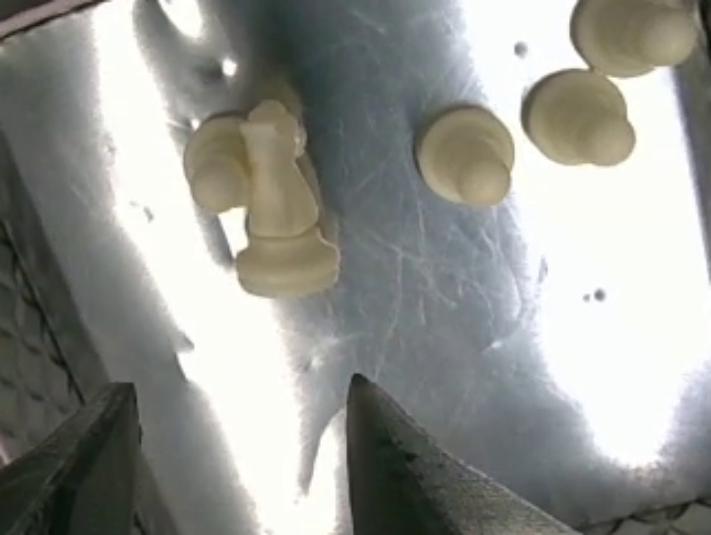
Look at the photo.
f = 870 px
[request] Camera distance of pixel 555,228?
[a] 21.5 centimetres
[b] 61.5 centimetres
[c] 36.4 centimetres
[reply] a
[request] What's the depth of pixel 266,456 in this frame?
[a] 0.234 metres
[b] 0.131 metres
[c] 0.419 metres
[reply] a
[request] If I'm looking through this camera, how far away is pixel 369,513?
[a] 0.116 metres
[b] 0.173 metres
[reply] a
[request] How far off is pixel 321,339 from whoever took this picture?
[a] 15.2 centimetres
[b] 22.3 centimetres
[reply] b
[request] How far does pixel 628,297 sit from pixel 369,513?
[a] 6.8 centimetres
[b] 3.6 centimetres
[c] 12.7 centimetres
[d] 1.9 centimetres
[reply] c
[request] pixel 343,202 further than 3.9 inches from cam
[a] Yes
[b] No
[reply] a
